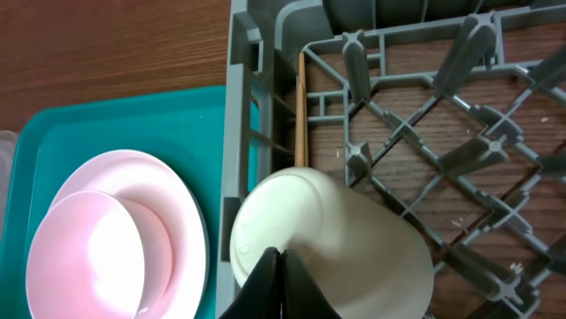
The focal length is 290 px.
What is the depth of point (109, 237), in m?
0.269
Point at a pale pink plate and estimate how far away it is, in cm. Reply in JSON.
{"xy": [125, 173], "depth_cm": 26.7}
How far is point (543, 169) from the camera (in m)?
0.161
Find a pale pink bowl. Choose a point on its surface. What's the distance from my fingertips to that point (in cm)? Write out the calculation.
Where the fingertips would meet: pixel (279, 263), depth ≈ 9.5 cm
Pale pink bowl: pixel (99, 268), depth ≈ 26.7 cm
Forward = object depth - fingertip depth = 26.7 - 9.5 = 17.2 cm
Right of the fingertips ≈ -16.9 cm
Down from the fingertips ≈ 6.9 cm
Distance = √(forward² + right² + down²) = √(17.2² + (-16.9)² + 6.9²) = 25.1 cm
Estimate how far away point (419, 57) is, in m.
0.204
